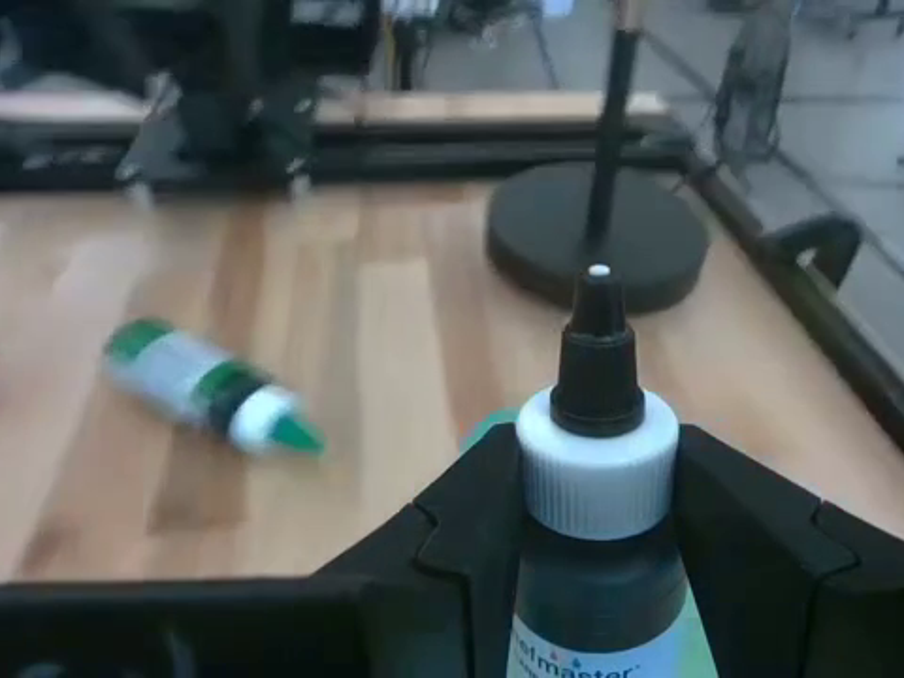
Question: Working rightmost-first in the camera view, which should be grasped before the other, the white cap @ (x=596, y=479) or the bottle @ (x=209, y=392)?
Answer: The white cap

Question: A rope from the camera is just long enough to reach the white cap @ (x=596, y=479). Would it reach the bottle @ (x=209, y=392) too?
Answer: No

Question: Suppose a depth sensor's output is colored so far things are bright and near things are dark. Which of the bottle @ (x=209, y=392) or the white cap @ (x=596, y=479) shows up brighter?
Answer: The bottle

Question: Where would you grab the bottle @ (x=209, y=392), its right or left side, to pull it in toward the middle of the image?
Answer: Right

